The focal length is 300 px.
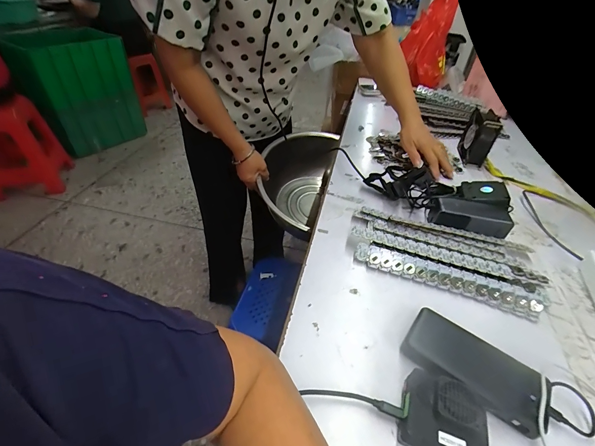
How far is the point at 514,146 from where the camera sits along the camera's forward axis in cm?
90.5

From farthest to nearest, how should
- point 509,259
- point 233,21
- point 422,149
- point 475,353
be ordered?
point 422,149 > point 233,21 > point 509,259 > point 475,353

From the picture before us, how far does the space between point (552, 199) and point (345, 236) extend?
21.01 inches

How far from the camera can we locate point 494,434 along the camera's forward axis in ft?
1.04

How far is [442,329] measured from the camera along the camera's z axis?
0.39m

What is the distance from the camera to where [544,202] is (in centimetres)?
67.2

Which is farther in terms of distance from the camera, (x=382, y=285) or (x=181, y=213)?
(x=181, y=213)

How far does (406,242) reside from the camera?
0.50 meters

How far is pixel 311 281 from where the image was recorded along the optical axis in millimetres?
457

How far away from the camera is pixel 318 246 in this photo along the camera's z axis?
515 mm

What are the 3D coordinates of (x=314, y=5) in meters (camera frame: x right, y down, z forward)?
(0.039, -0.486, 0.658)

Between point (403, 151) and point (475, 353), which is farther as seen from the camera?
point (403, 151)

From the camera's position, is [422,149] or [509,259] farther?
[422,149]

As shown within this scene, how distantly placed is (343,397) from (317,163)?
0.66 metres

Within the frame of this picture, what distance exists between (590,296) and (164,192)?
1861 mm

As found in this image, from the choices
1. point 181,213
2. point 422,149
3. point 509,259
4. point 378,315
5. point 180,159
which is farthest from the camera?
point 180,159

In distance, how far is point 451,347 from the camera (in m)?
0.37

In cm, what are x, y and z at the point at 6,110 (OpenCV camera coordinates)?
(-131.4, -50.9, 133.7)

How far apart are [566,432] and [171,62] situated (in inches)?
34.74

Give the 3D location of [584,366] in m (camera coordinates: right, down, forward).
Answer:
(0.374, 0.188, 0.385)

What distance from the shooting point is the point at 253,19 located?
58.8cm

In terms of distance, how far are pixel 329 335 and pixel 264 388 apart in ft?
0.59

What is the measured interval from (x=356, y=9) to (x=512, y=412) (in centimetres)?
79.5
